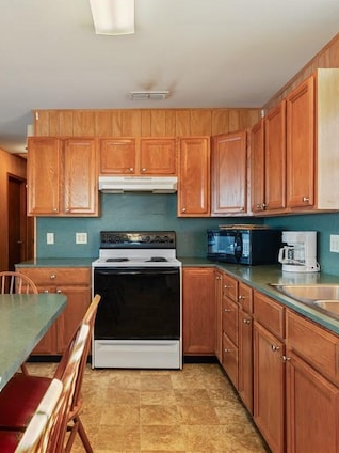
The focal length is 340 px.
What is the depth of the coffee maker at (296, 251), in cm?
241.0
